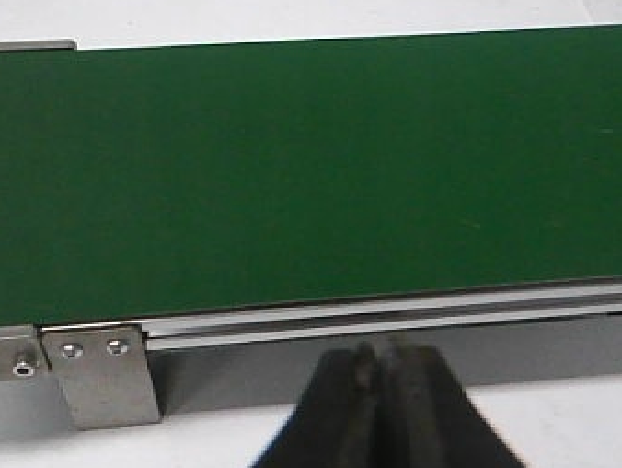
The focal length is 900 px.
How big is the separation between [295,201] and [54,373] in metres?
0.109

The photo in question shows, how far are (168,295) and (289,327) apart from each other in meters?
0.045

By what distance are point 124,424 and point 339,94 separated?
166mm

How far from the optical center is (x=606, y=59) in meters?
0.417

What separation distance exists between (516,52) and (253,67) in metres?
0.124

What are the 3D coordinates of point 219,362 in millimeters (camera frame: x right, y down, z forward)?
(-39, 55, 399)

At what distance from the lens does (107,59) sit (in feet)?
1.360

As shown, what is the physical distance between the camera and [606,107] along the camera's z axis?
1.302 feet

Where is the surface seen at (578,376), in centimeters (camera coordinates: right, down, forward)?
(11.7, 6.2, 39.2)

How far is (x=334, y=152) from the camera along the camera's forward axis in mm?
379

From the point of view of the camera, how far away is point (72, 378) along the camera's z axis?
1.138 ft

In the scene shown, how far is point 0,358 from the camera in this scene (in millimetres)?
328

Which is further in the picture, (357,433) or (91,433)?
(91,433)

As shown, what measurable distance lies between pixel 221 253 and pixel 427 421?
0.854 feet

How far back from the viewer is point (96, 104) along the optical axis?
397 mm

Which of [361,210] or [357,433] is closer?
[357,433]

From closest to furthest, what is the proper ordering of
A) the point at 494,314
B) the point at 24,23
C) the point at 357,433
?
1. the point at 357,433
2. the point at 494,314
3. the point at 24,23

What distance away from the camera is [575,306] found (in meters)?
0.343

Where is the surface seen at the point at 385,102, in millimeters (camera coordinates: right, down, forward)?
(33, -58, 398)

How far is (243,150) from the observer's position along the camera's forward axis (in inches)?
14.95

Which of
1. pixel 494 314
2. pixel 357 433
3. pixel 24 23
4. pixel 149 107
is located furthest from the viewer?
pixel 24 23

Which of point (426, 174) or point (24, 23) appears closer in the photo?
point (426, 174)

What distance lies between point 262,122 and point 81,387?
0.130 meters
